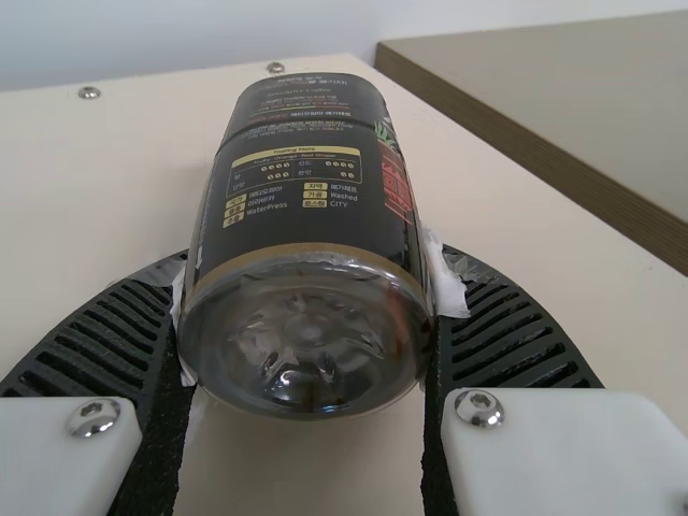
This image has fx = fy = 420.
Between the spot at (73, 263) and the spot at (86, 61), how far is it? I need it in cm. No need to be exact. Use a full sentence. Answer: The spot at (73, 263) lies at a distance from the spot at (86, 61) of about 24cm.
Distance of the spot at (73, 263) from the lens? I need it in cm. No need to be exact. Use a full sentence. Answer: The spot at (73, 263) has a depth from the camera of 17cm.
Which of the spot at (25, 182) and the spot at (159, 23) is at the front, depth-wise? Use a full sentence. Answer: Looking at the spot at (25, 182) and the spot at (159, 23), what sits nearer the lens is the spot at (25, 182).
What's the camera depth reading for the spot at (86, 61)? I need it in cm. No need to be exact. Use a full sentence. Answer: In camera coordinates, the spot at (86, 61) has a depth of 33cm.
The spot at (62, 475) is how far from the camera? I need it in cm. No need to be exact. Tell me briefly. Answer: The spot at (62, 475) lies at roughly 6cm from the camera.
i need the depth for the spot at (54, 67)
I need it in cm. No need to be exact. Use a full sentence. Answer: The range from the camera to the spot at (54, 67) is 32cm.
